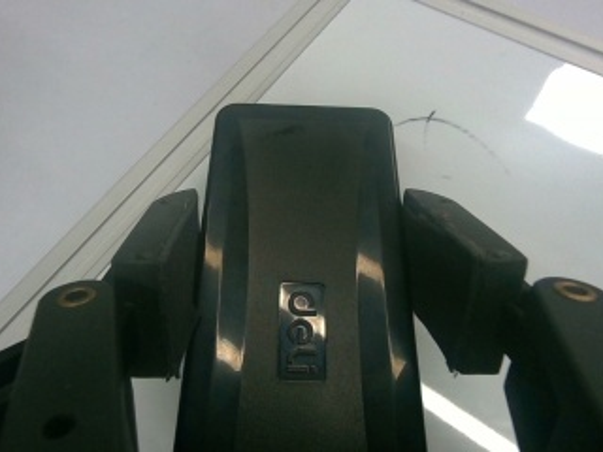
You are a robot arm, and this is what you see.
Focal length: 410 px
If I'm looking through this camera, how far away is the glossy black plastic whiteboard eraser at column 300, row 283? Approximately 0.085 metres.
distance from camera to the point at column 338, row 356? Approximately 0.079 metres.
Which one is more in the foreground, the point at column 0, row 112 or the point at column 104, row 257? That would be the point at column 104, row 257.
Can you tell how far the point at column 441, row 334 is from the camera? 0.083 metres, roughly.
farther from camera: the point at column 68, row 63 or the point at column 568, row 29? the point at column 568, row 29
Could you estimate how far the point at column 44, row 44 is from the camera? It's roughly 0.173 metres from the lens.
